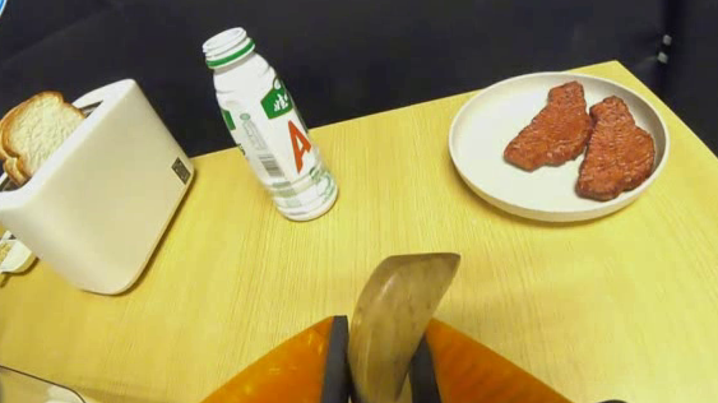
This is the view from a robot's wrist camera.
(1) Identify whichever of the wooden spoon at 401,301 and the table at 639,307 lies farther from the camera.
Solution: The table.
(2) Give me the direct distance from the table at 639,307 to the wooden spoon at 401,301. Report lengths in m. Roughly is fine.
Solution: 0.20 metres.
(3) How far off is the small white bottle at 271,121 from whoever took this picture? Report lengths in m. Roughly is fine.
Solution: 0.32 metres.
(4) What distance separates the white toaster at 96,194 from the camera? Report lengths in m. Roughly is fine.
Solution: 0.34 metres.
